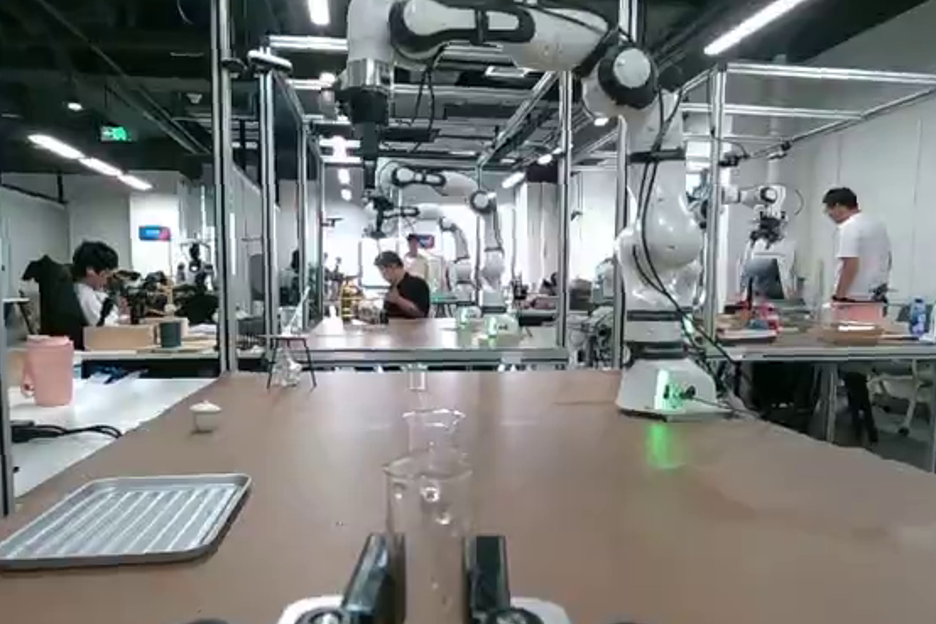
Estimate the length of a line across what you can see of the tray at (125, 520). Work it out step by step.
Physical size ~ 20.9 cm
Edge pixels: (24, 526), (233, 515)
Apparent size = sqrt((233 - 24)**2 + (526 - 515)**2) = 209 px
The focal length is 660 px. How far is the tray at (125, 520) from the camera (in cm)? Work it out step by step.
Depth = focal length * physical size / apparent size = 660 * 20.9 / 209 = 66.0 cm
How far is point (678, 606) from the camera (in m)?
0.53
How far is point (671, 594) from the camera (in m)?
0.55
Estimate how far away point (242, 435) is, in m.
1.12
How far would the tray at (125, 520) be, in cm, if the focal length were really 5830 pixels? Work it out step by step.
Depth = focal length * physical size / apparent size = 5830 * 20.9 / 209 = 583.0 cm
